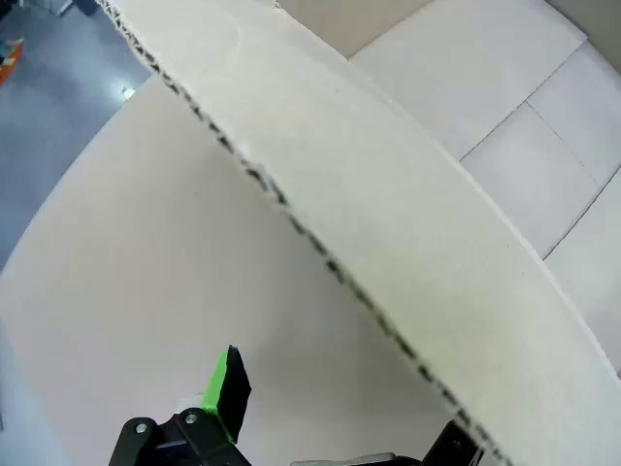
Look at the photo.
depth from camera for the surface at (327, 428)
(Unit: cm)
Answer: 23.3 cm
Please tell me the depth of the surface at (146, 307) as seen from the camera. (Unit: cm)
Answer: 27.7 cm
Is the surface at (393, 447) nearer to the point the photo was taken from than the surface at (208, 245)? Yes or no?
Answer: yes
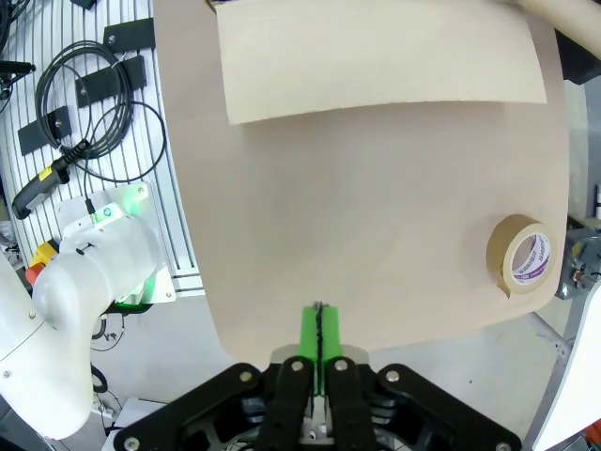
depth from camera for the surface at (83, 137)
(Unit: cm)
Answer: 53.4 cm
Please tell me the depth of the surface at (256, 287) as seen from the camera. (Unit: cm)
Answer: 46.6 cm
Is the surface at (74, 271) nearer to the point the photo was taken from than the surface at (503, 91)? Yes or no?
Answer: no
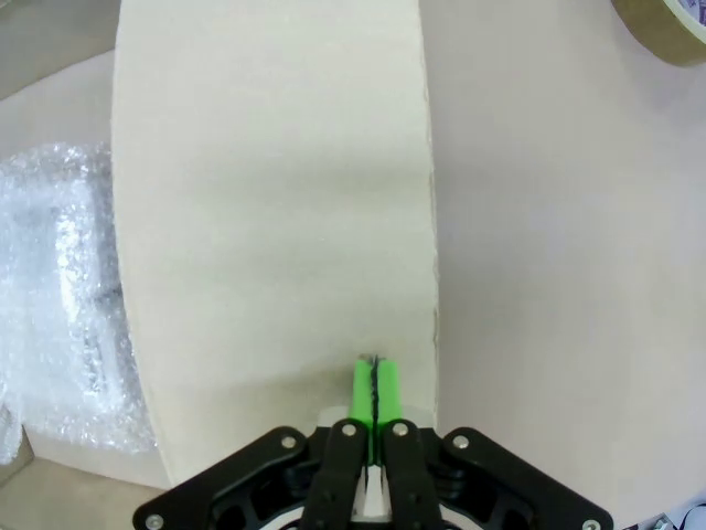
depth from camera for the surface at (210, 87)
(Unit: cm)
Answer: 12.2 cm
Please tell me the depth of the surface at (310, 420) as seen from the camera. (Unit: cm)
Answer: 14.5 cm
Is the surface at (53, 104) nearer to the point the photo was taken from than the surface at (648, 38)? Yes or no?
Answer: no
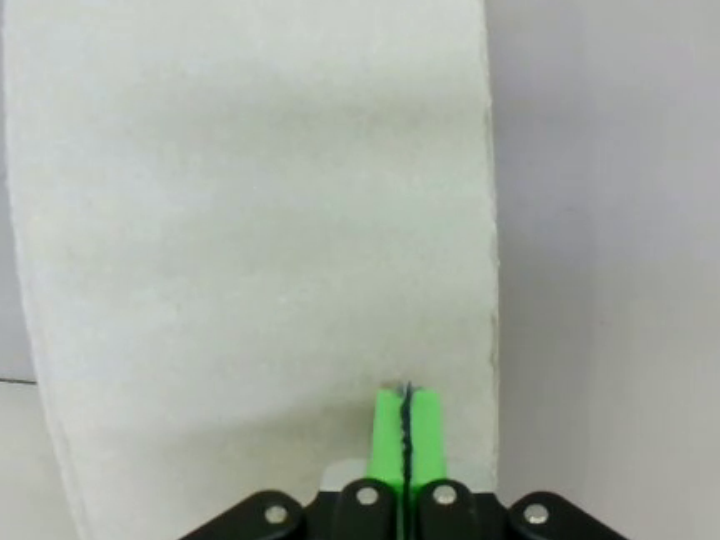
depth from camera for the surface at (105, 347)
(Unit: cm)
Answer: 13.6 cm
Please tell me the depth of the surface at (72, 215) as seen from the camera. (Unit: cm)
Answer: 13.3 cm
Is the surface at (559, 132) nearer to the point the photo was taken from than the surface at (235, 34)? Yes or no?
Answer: no
